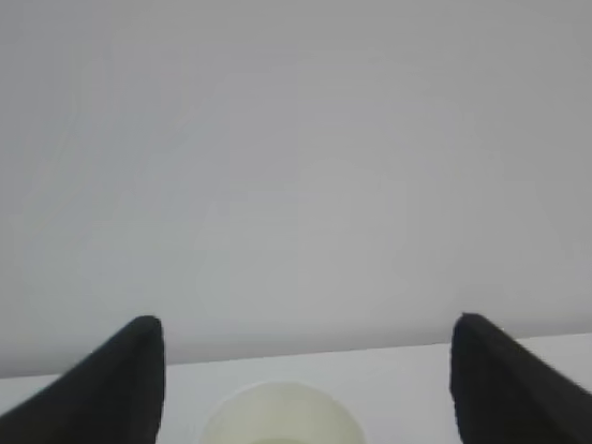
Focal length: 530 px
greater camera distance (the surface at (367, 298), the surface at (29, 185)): The surface at (367, 298).
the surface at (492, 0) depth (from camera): 38.0 cm.
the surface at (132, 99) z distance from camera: 37.8 cm.
